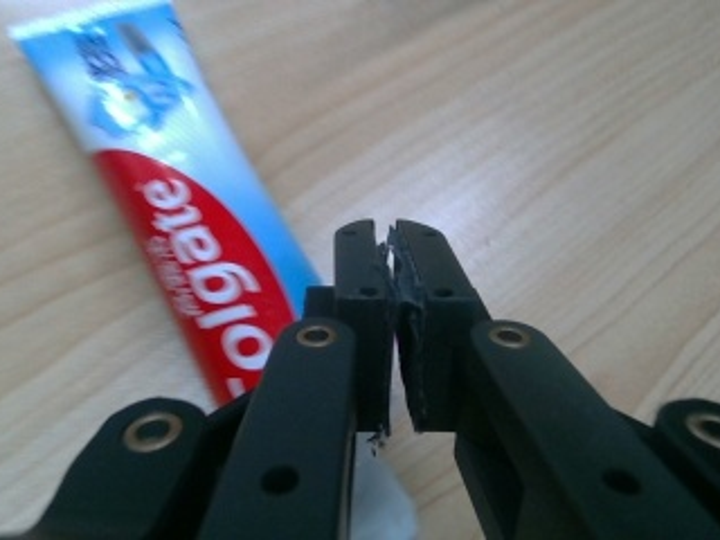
Question: Need depth of the point at (192, 66) from the camera. Reply in plain English.
Answer: Close to 0.162 meters.

Question: Need depth of the point at (595, 75) from the camera. Reply in plain English.
Answer: Close to 0.207 meters.

Question: Need depth of the point at (163, 214) from the camera. Reply in plain English.
Answer: Close to 0.124 meters.

